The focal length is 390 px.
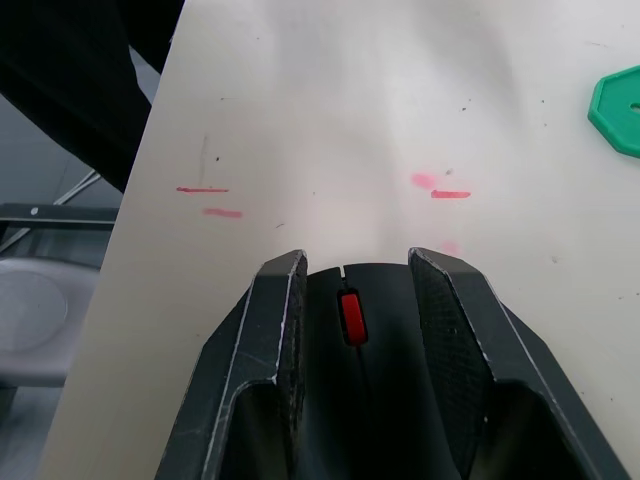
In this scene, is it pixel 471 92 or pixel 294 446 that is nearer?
pixel 294 446

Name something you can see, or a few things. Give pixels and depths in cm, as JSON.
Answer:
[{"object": "red scroll wheel", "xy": [349, 316], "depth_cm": 10.3}]

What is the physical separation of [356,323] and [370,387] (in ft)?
0.053

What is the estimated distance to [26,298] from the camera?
0.290 metres

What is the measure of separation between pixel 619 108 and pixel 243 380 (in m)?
0.173

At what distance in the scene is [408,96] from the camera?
166 mm

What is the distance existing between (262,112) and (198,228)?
0.060 metres

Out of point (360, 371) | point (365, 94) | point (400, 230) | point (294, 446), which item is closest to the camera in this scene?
point (294, 446)

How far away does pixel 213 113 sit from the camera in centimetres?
17.2

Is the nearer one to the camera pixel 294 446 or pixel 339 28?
pixel 294 446

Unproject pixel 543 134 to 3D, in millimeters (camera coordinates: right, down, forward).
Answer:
(89, -40, 151)

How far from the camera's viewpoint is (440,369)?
77 millimetres

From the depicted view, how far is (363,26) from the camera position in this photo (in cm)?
18.8

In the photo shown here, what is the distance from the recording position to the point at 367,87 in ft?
0.559

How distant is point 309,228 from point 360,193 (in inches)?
0.93

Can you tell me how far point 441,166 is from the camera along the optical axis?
14.9 cm

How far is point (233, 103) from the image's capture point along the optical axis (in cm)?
17.4

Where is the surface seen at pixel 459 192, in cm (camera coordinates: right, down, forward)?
(5.3, -1.6, 14.3)
